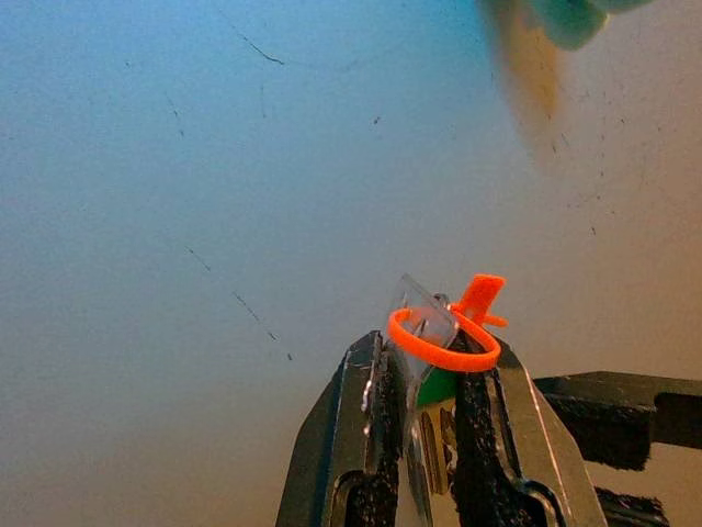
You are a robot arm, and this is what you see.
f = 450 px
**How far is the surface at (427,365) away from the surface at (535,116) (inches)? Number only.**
8.9

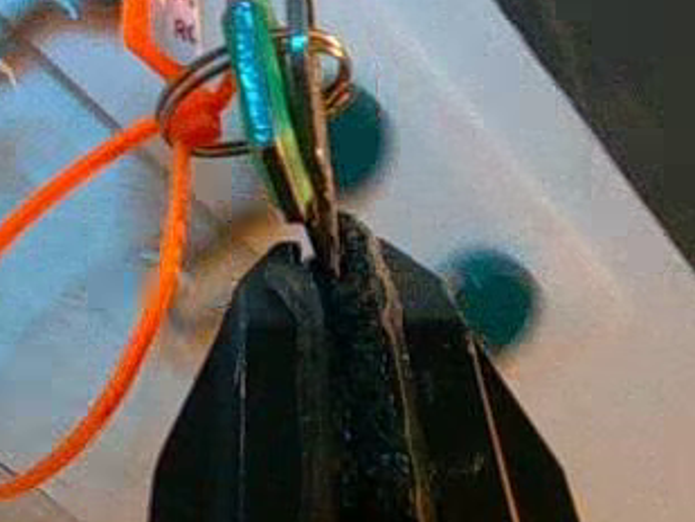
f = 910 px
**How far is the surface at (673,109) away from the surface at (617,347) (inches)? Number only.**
2.0

